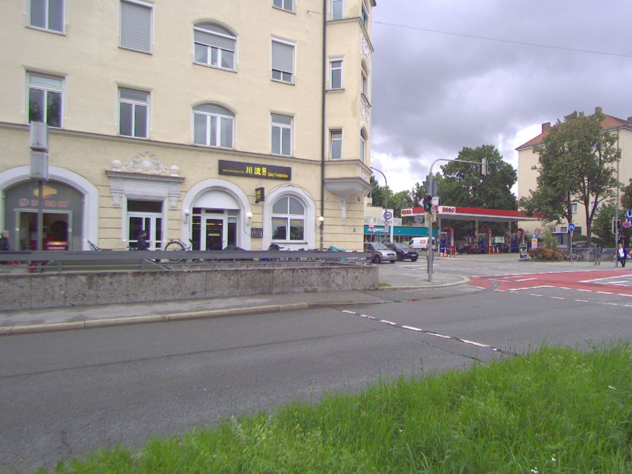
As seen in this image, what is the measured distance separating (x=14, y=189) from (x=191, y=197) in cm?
616

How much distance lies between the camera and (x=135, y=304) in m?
9.43

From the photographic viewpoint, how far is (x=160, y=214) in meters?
18.2

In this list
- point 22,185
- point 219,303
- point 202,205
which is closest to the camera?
point 219,303

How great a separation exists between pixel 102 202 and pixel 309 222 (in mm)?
9087

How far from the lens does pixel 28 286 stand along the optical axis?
29.6ft

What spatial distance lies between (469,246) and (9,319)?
173 feet

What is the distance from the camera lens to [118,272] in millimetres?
9728

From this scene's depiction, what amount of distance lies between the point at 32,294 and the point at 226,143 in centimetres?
1242

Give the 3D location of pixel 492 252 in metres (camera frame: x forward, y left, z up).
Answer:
(43.85, -19.27, -1.59)

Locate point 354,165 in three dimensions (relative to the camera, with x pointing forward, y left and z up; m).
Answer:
(20.81, -1.96, 3.50)

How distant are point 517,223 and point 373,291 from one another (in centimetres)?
6225

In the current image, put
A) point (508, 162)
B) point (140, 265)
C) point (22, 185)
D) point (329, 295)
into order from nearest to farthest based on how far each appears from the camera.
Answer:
point (140, 265) → point (329, 295) → point (22, 185) → point (508, 162)

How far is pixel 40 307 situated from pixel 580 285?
15.5 metres

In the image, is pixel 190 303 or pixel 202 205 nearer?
pixel 190 303

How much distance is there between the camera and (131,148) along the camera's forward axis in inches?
691

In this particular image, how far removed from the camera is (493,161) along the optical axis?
2774 inches

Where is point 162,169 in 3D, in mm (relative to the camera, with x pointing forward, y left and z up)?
(18068, 6458, 2757)

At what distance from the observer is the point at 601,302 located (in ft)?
32.7

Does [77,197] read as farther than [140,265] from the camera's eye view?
Yes

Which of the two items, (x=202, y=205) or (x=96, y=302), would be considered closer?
(x=96, y=302)

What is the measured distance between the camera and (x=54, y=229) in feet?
75.9

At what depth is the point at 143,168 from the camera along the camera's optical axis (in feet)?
58.1
